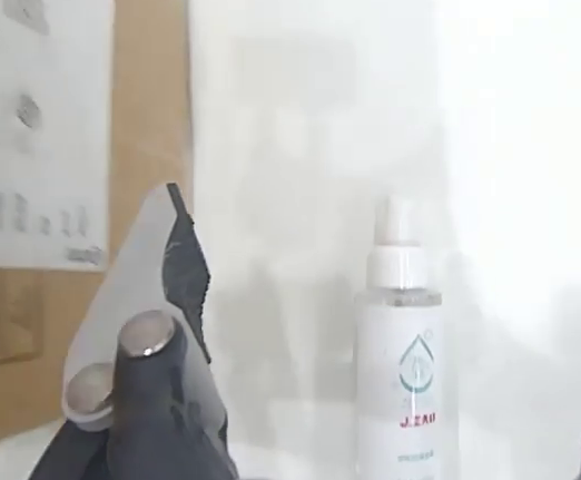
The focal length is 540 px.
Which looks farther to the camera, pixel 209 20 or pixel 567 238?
pixel 209 20

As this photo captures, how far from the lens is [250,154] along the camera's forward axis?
0.999ft

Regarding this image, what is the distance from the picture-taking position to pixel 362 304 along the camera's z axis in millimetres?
235

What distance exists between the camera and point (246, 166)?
0.305m

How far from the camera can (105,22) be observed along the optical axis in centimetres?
24.9

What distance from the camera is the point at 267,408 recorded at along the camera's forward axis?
29.7 centimetres

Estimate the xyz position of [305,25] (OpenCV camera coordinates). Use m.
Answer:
(0.005, -0.120, 0.294)

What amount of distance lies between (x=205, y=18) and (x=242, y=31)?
1.03 inches

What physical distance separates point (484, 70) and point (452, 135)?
0.038m

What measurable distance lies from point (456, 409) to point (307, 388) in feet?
0.253

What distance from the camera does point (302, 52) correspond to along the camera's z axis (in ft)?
0.966

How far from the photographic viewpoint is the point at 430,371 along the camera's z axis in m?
0.224

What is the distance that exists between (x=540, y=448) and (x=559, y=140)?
0.149 meters

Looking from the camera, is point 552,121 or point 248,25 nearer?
point 552,121

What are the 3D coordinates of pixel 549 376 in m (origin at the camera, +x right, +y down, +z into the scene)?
(0.120, 0.067, 0.241)

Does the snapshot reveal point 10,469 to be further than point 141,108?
Yes

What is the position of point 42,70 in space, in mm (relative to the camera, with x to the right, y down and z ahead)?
(-92, -63, 216)

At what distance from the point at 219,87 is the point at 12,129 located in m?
0.131

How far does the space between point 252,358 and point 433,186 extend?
0.429 ft

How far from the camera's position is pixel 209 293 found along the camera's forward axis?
312 millimetres

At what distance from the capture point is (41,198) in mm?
217
